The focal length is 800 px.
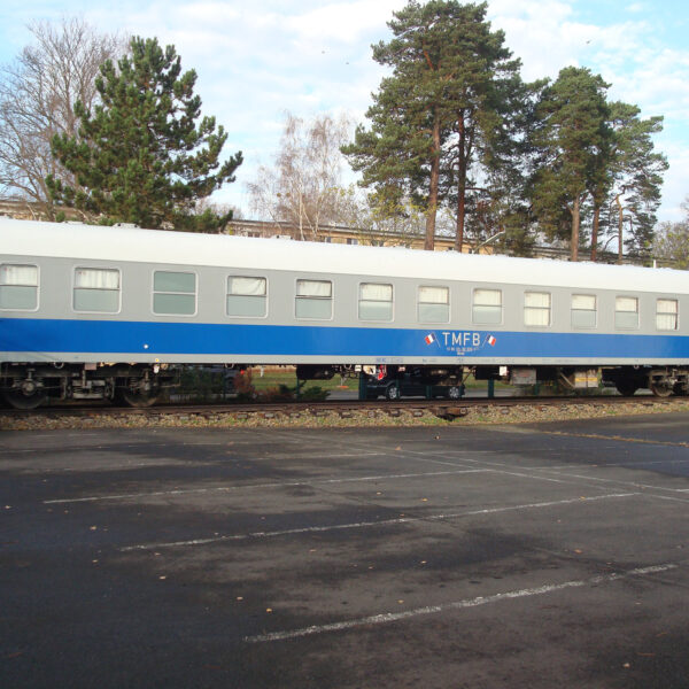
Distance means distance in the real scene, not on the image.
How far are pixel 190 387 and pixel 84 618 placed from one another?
1474cm

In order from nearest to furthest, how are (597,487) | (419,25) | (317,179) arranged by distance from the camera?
(597,487), (419,25), (317,179)

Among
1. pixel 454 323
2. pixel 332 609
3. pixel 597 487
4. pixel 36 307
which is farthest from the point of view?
pixel 454 323

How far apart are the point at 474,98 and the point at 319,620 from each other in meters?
35.6

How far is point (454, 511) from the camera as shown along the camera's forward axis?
786 centimetres

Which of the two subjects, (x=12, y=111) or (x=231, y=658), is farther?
(x=12, y=111)

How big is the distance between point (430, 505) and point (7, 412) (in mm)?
9877

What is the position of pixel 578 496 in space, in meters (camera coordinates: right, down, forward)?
(2.51, 1.64, 8.62)

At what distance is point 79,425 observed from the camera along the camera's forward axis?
14.7m

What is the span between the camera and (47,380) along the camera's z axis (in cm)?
1577

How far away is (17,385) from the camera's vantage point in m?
15.4

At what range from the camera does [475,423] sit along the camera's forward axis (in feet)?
55.9

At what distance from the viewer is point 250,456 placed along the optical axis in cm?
1144

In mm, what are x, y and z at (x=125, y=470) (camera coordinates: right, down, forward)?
(-2699, 1552, 9891)

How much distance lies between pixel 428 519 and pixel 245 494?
2162 millimetres

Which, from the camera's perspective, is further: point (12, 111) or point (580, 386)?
point (12, 111)

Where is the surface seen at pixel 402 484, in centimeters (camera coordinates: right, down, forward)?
(68, 163, 936)

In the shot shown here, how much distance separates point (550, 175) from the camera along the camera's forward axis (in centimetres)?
4291

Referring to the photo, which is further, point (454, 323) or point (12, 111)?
point (12, 111)

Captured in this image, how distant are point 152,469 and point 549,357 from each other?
12268mm

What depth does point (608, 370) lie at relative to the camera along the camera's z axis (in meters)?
22.6

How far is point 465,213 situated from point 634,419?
27.2 meters

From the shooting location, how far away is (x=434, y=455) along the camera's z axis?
1187cm
